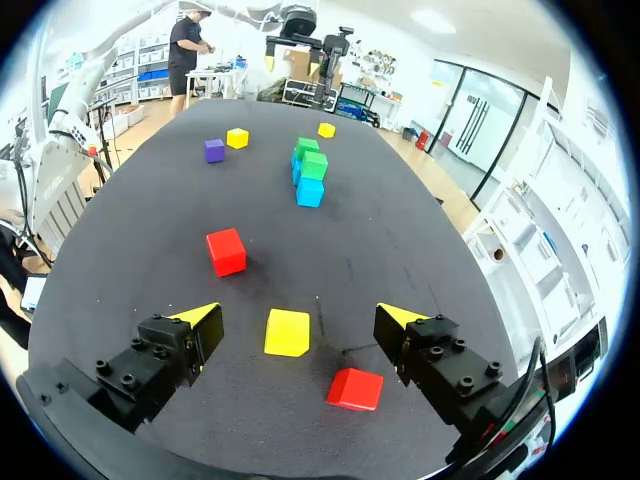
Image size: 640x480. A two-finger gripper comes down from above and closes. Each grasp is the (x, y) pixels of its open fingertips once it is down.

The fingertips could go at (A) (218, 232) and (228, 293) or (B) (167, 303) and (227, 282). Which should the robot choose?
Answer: A

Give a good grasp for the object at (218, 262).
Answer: [[201, 265], [251, 252]]

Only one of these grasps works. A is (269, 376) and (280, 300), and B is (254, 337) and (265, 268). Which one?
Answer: A

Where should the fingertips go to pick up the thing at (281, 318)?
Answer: [[252, 332], [315, 340]]

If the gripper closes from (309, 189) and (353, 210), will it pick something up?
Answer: No

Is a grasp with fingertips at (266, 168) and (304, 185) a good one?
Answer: No

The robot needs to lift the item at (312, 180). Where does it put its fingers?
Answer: [[291, 176], [328, 182]]

